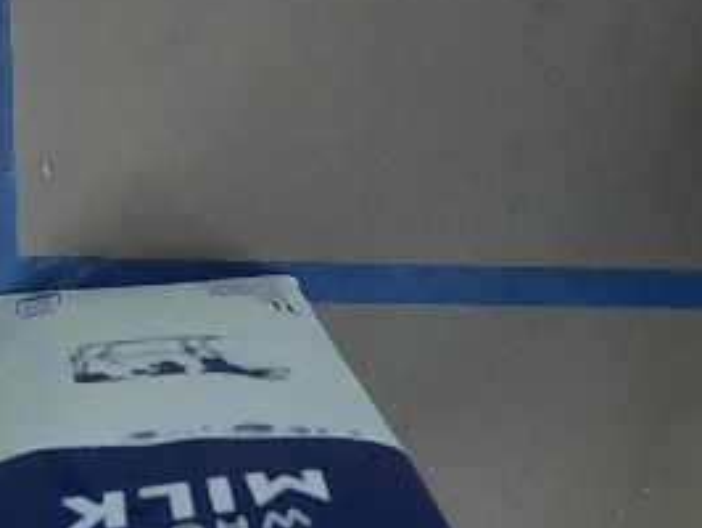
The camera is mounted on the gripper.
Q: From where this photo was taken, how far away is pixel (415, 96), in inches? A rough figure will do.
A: It's about 12 inches away.
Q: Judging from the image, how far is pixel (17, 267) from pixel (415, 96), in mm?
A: Around 102 millimeters.
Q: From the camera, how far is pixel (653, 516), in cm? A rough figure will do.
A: I'd estimate 34 centimeters.
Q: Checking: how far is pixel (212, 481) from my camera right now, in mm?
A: Somewhere near 178 millimeters.
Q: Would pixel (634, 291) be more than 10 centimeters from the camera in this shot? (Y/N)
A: Y
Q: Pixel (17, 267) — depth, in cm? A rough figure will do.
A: Roughly 28 centimeters.
